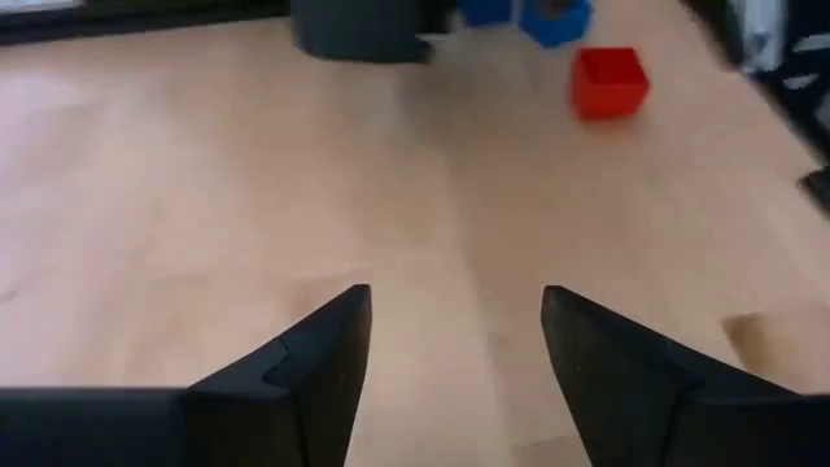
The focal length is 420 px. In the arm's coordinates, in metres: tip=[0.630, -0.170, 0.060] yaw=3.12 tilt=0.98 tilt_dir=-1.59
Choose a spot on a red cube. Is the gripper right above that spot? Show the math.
Red cube: pixel (607, 79)
Going straight down, the gripper lands at: (446, 374)
Error right in the image ≈ 0.086 m
Error up in the image ≈ 0.143 m
Image right, in the arm's axes = (cos(yaw), sin(yaw)) = (cos(3.12), sin(3.12)) = (-1.000, 0.022)
Image up, in the arm's axes = (-sin(yaw), cos(yaw)) = (-0.022, -1.000)
Move = error right × image right + error up × image up = 0.086 × (-1.000, 0.022) + 0.143 × (-0.022, -1.000) = (-0.089, -0.141) m
New position = tip + move = (0.630, -0.170) + (-0.089, -0.141) = (0.541, -0.311) m
Length of the move = √((-0.089)² + (-0.141)²) = 0.167 m
Lined up (within 0.02 m)? 0.167 ≥ 0.02, so no
